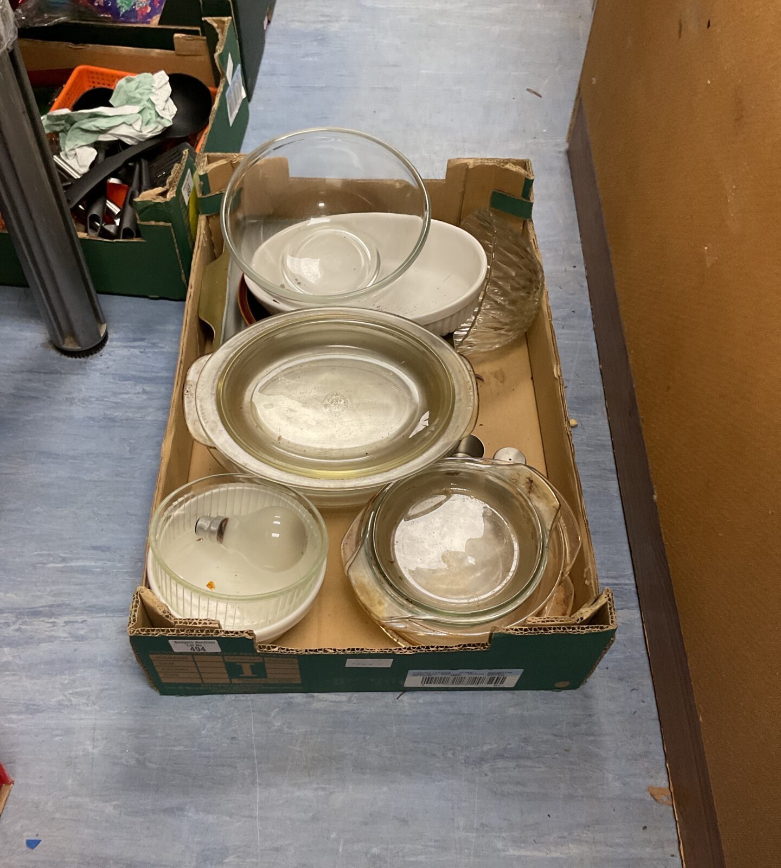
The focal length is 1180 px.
1. is the cardboard box near (336,606) thinner than 0.2 m across
No.
2. Whats the length of the clear glass lid near (336,397)
Roughly is fine.
The real-world length of the clear glass lid near (336,397) comes to approximately 0.27 m.
3. Depth of the cardboard box near (336,606) from the viewer? Roughly is fine.
From the viewpoint of this photo, the cardboard box near (336,606) is 1.11 m away.
4. Let's figure out how wide the small clear glass bowl near (460,549) is. Roughly is fine.
The estimated width of the small clear glass bowl near (460,549) is 0.22 m.
5. Could you tell me whether the ribbed glass dish near (228,568) would fit into a gap 0.26 m wide?
Yes.
6. The small clear glass bowl near (460,549) or the large clear glass bowl near (325,215): which one is farther away from the camera?
Between the small clear glass bowl near (460,549) and the large clear glass bowl near (325,215), the more distant from the lens is the large clear glass bowl.
7. For a 0.4 m opening, is the large clear glass bowl near (325,215) narrow enough?
Yes.
8. How far is the ribbed glass dish near (228,568) from where the picture was taken? Roughly is fine.
Seen from the camera, the ribbed glass dish near (228,568) lies at a depth of 1.09 m.
